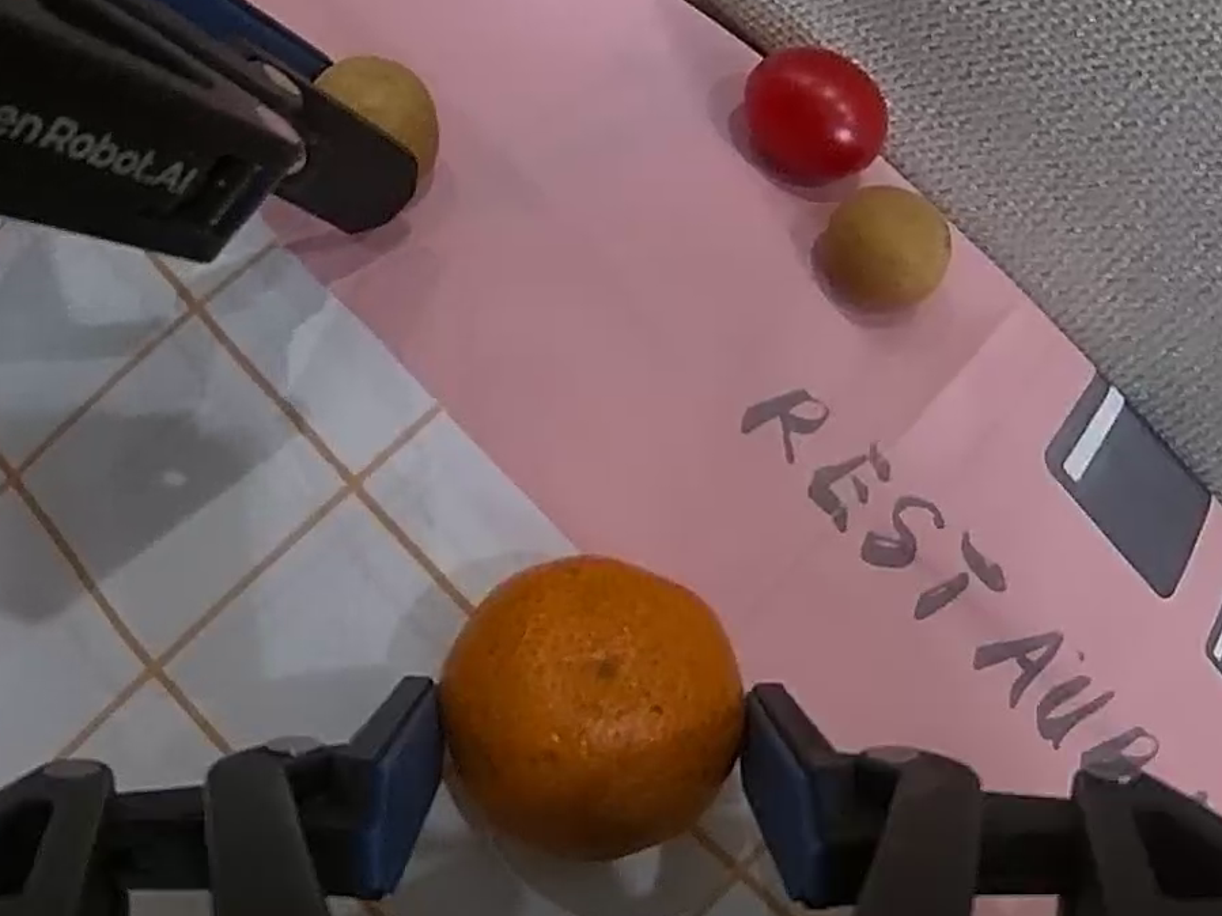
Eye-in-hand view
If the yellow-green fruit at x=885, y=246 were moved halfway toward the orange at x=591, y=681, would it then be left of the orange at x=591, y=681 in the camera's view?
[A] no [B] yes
A
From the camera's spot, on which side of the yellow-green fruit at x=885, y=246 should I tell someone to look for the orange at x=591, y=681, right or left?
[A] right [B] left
B
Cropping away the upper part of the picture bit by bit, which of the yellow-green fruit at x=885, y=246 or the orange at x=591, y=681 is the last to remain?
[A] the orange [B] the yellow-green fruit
A
